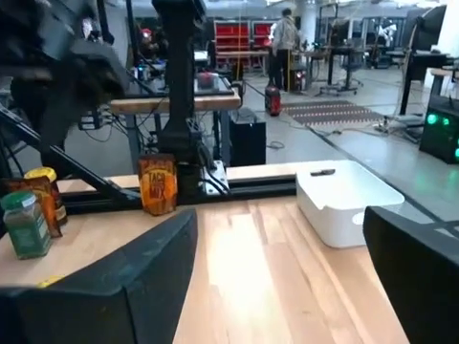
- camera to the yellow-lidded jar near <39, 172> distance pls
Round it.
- 0.56m from the camera.
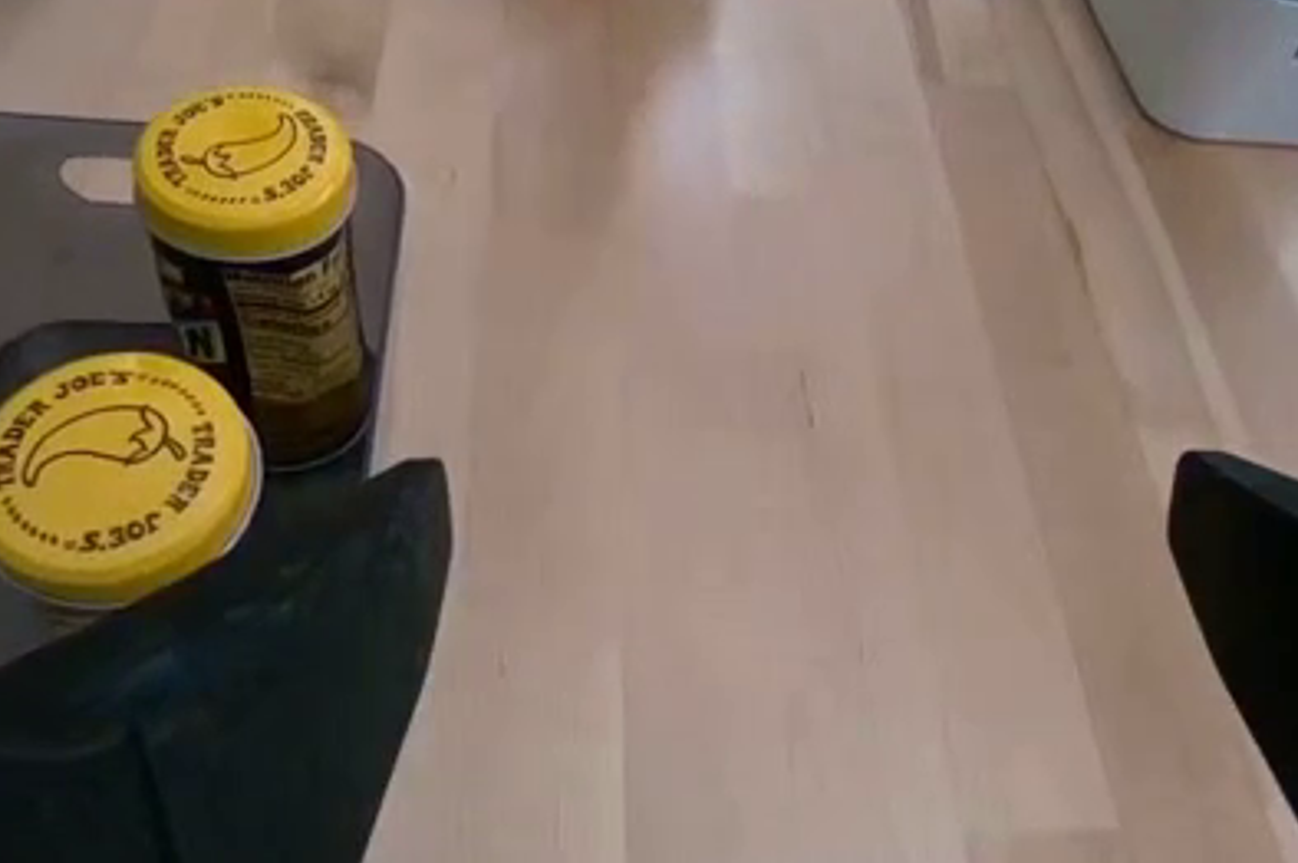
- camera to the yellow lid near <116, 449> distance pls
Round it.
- 0.20m from the camera.
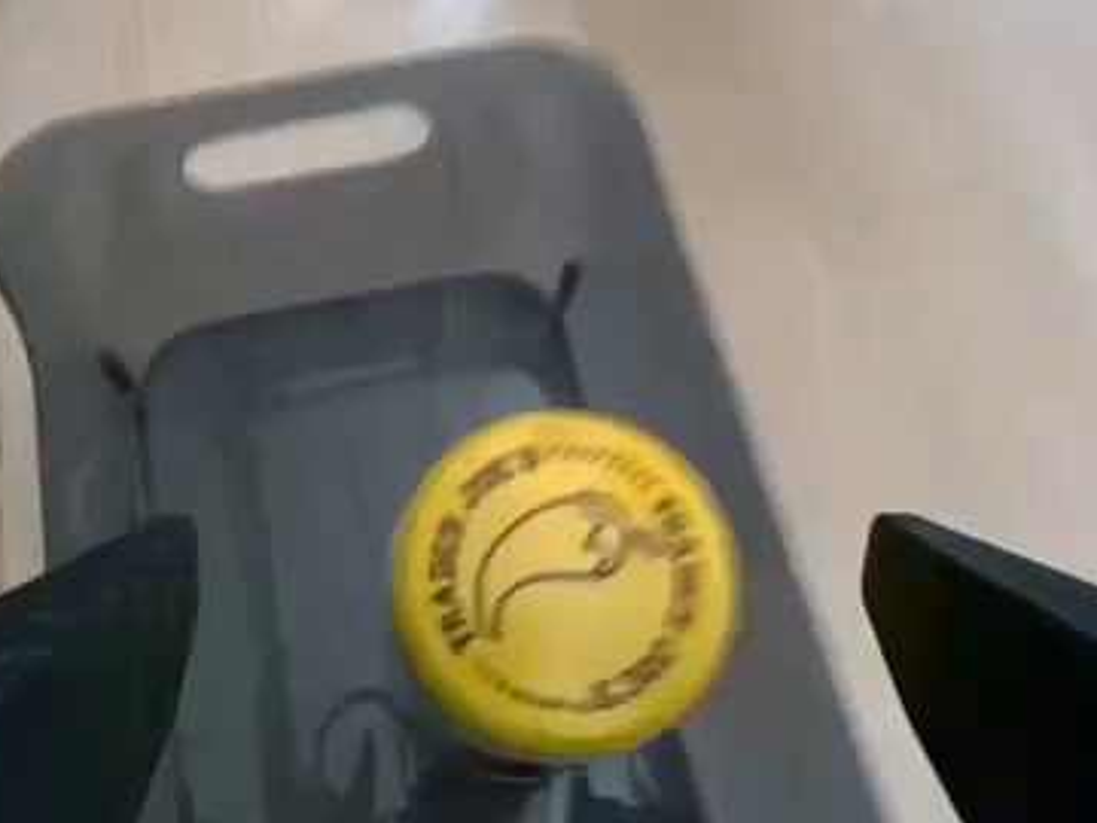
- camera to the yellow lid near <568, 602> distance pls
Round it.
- 0.13m from the camera.
